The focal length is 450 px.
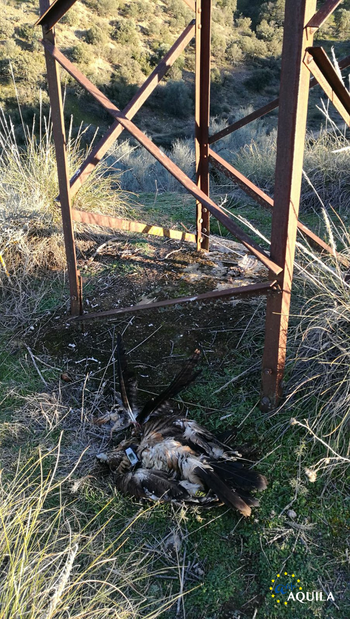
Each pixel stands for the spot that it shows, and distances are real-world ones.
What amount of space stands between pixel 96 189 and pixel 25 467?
3096 millimetres

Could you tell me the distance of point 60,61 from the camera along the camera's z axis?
8.86 ft

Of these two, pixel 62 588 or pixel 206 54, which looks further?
pixel 206 54

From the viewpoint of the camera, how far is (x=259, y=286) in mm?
2258

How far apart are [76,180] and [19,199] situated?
60.6 inches

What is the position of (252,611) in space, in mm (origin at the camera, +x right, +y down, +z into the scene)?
(306, 1198, 1765)

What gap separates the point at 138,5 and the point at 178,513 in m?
27.6

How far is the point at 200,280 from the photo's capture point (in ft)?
11.8

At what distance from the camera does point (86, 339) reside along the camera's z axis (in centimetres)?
328

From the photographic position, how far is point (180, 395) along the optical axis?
8.98 ft

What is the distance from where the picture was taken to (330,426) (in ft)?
7.44

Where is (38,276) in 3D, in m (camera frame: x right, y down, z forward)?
(-1.24, -0.30, 4.03)

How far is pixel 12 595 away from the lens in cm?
146

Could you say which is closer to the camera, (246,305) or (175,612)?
(175,612)

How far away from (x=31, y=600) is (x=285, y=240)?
1782mm

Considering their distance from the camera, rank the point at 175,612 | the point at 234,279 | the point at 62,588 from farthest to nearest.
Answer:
the point at 234,279
the point at 175,612
the point at 62,588

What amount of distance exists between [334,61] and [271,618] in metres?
2.56

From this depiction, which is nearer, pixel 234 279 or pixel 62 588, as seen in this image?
pixel 62 588

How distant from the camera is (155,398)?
2.59 metres

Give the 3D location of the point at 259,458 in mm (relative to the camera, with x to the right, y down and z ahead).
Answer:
(434, 769, 2299)

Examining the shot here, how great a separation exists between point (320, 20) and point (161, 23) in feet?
87.3

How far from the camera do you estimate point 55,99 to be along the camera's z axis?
288 cm

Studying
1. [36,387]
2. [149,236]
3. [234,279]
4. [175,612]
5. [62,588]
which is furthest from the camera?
[149,236]
